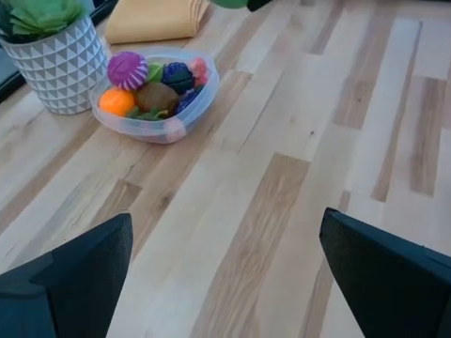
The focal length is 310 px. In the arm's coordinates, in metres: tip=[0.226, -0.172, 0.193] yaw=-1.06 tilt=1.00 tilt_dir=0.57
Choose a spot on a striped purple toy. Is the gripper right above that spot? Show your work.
Striped purple toy: pixel (128, 66)
Spot straight below the gripper: (230, 332)
Error right in the image: about -0.115 m
Error up in the image: about 0.312 m
Image right, in the arm's axes = (cos(yaw), sin(yaw)) = (cos(-1.06), sin(-1.06)) = (0.489, -0.872)
Image up, in the arm's axes = (-sin(yaw), cos(yaw)) = (0.872, 0.489)
Move = error right * image right + error up * image up = -0.115 * (0.489, -0.872) + 0.312 * (0.872, 0.489) = (0.216, 0.253) m
New position = tip + move = (0.226, -0.172) + (0.216, 0.253) = (0.442, 0.081) m
Length of the move = sqrt(0.216^2 + 0.253^2) = 0.333 m
Lined up (within 0.02 m)? 0.333 >= 0.02, so no
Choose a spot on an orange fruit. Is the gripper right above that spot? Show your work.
Orange fruit: pixel (116, 99)
Spot straight below the gripper: (230, 332)
Error right in the image: about -0.139 m
Error up in the image: about 0.289 m
Image right, in the arm's axes = (cos(yaw), sin(yaw)) = (cos(-1.06), sin(-1.06)) = (0.489, -0.872)
Image up, in the arm's axes = (-sin(yaw), cos(yaw)) = (0.872, 0.489)
Move = error right * image right + error up * image up = -0.139 * (0.489, -0.872) + 0.289 * (0.872, 0.489) = (0.184, 0.263) m
New position = tip + move = (0.226, -0.172) + (0.184, 0.263) = (0.410, 0.091) m
Length of the move = sqrt(0.184^2 + 0.263^2) = 0.321 m
Lined up (within 0.02 m)? 0.321 >= 0.02, so no
